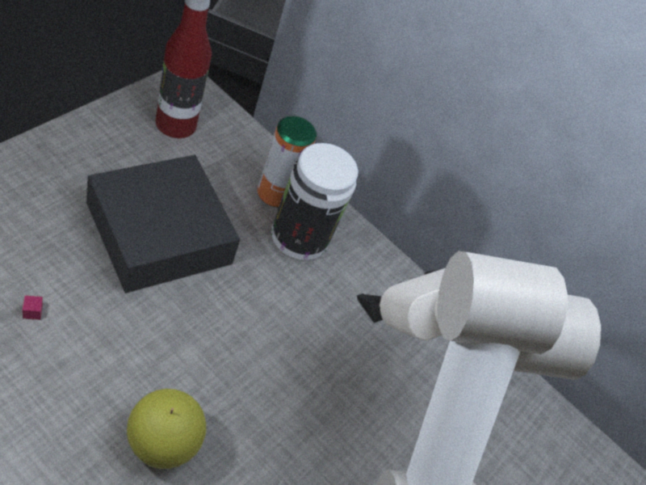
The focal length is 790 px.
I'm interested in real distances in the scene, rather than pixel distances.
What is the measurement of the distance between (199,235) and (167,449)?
278 mm

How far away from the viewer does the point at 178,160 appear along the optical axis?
40.69 inches

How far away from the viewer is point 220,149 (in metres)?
1.14

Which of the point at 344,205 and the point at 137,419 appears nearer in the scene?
the point at 137,419

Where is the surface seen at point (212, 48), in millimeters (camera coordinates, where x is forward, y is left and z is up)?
(2134, 298, 524)

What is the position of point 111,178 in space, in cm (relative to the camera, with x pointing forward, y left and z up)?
(98.7, 26.4, 8.0)

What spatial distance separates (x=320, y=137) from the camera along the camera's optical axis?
147.4cm

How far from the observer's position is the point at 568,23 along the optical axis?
1.04 meters

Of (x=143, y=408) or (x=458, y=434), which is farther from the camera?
(x=143, y=408)

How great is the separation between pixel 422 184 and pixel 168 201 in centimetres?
51.9

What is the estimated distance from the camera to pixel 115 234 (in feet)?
3.08

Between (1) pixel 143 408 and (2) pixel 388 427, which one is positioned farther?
(2) pixel 388 427

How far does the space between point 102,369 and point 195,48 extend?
41.8 centimetres

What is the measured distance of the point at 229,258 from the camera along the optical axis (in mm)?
1010

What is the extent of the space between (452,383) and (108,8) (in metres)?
1.89

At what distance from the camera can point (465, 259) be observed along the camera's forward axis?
0.62 m

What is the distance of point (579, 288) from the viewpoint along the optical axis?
1.24 meters
